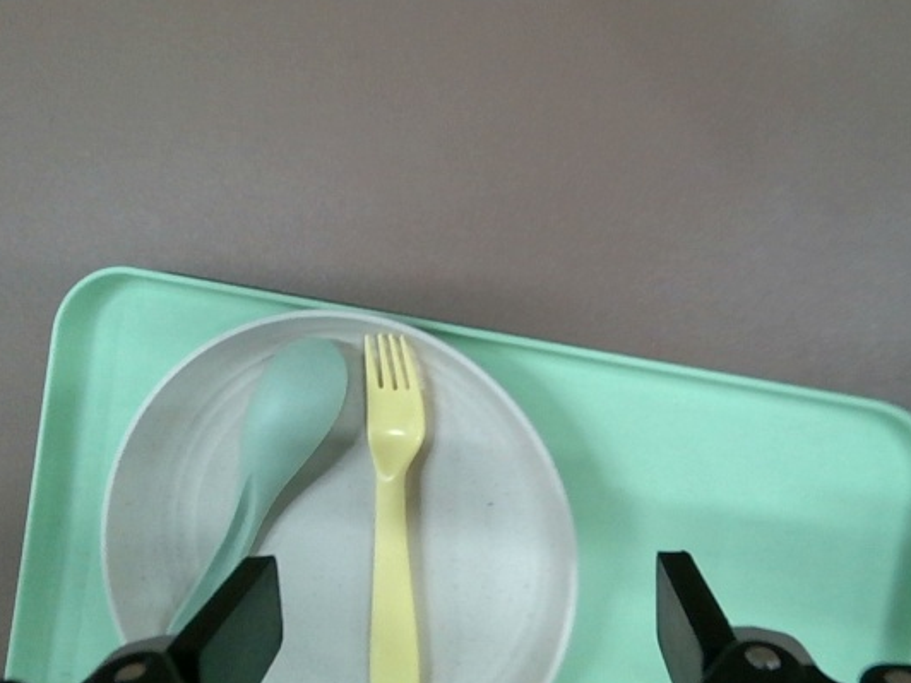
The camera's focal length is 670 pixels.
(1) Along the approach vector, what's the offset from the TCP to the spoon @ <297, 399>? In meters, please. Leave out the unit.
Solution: 0.100
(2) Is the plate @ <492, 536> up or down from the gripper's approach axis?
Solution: down
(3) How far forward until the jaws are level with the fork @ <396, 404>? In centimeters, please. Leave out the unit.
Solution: 11.2
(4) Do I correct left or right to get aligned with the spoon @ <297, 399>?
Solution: left
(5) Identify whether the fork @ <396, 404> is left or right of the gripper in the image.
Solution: left
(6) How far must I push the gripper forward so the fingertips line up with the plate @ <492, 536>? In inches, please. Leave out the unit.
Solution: 4.2
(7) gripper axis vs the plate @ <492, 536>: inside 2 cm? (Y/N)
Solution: N
